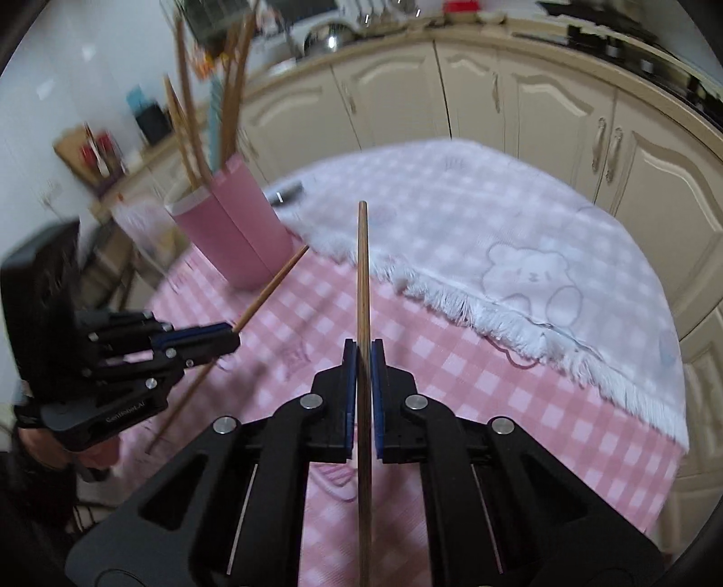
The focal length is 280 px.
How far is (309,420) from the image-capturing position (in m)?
0.072

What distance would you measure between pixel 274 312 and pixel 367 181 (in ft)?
0.573

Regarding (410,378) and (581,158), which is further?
(581,158)

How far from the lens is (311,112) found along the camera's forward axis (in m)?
0.939

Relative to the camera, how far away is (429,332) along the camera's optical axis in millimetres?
180

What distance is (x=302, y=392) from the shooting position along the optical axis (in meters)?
0.179

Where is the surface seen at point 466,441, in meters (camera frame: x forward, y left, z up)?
(0.060, -0.027, -0.043)

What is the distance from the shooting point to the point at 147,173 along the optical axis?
0.865 metres

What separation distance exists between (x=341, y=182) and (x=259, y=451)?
0.986ft

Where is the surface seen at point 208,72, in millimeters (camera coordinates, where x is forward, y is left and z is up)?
(1052, 866, 1143)

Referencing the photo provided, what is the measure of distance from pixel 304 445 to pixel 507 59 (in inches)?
35.50

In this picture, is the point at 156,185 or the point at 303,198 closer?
the point at 303,198

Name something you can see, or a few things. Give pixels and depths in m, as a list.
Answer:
- white towel (497, 235): 0.205 m
- cabinet doors (542, 100): 0.500 m

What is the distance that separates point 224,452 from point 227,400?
16.4 centimetres

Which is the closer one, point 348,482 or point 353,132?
point 348,482

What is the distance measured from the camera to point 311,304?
8.82 inches

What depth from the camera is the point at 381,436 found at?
0.069 metres

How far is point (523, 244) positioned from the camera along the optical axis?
0.193m
